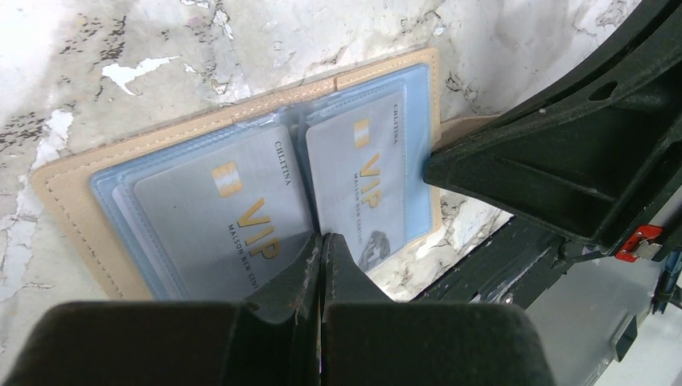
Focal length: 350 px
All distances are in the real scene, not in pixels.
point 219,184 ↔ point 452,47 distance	130 mm
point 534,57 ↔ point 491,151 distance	101 mm
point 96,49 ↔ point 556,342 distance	527 mm
